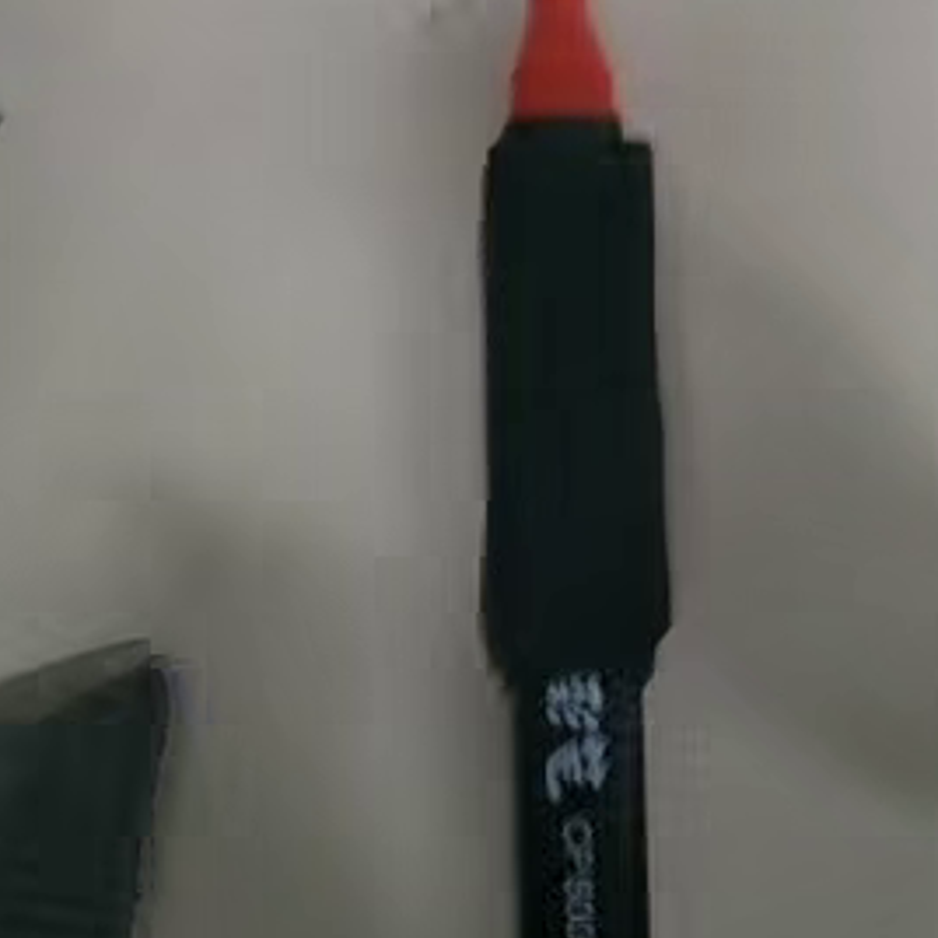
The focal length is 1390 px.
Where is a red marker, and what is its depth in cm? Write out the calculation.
Position in the image: (575, 435)
Edges: (488, 630), (666, 630)
Apparent span = 666 − 488 = 178 px
Physical span ≈ 1.3 cm
Distance from the camera = focal length × physical span ÷ apparent span = 1390 × 1.3 ÷ 178 = 10.2 cm
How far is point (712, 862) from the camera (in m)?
0.108
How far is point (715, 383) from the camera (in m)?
0.116
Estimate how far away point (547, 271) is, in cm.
10.5
